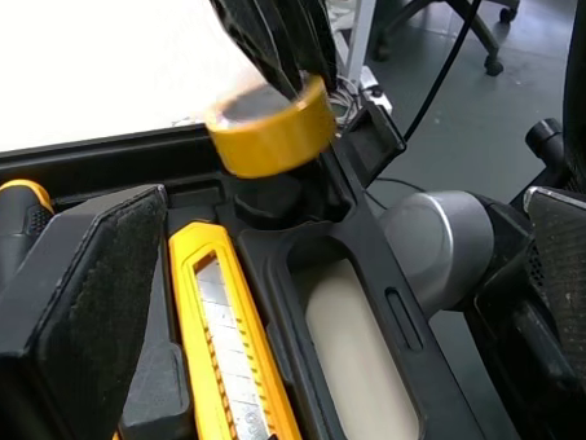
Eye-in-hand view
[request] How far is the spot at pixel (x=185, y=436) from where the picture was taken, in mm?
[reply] 167
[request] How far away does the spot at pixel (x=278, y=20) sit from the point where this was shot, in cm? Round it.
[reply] 17
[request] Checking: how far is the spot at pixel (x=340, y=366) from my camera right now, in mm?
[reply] 187
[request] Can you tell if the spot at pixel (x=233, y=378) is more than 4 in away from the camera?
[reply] Yep
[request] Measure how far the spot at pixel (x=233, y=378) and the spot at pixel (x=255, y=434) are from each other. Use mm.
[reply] 22
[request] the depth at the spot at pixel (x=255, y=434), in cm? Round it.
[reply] 17
